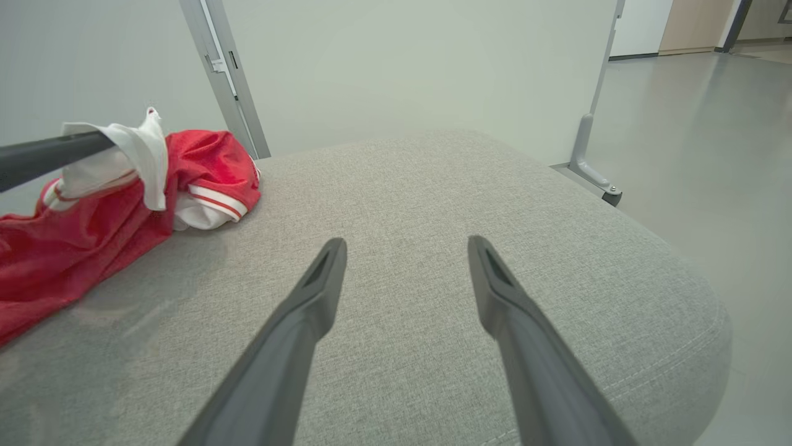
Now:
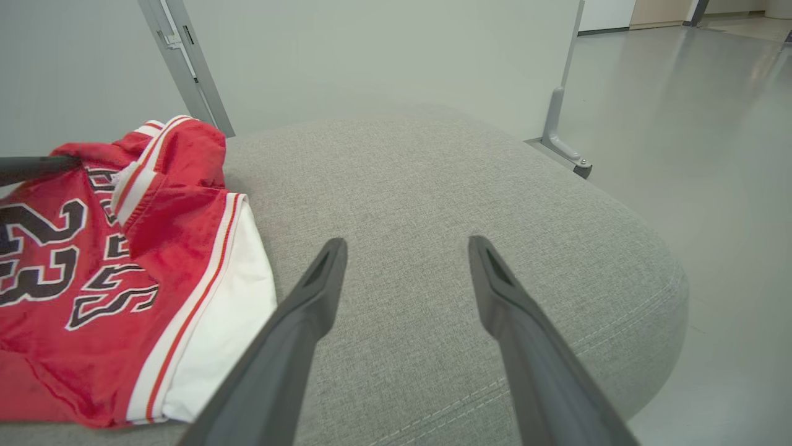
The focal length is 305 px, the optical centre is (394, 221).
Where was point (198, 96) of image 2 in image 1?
[237, 115]
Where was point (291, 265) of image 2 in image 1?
hidden
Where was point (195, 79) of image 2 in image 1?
[236, 97]
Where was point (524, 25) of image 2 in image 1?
[554, 53]
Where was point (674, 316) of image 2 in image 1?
[718, 360]
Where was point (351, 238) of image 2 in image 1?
[386, 263]
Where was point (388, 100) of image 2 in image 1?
[417, 123]
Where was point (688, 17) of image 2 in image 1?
[720, 43]
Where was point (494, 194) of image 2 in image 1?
[529, 224]
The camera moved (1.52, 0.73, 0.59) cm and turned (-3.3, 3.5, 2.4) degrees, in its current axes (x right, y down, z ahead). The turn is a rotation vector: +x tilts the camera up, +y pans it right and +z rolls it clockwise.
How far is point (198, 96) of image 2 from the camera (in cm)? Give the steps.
In image 1: (237, 115)
Lens distortion: small
Corrected for the turn = (237, 115) rotated by (3.3, -3.5, -2.4) degrees = (204, 98)
Disparity in x = 204 - 198 = 6 px, too small to triangulate
Depth by eye ≈ 62.9 cm
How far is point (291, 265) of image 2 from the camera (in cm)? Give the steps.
In image 1: hidden, so can't triangulate
Depth by eye ≈ 23.7 cm
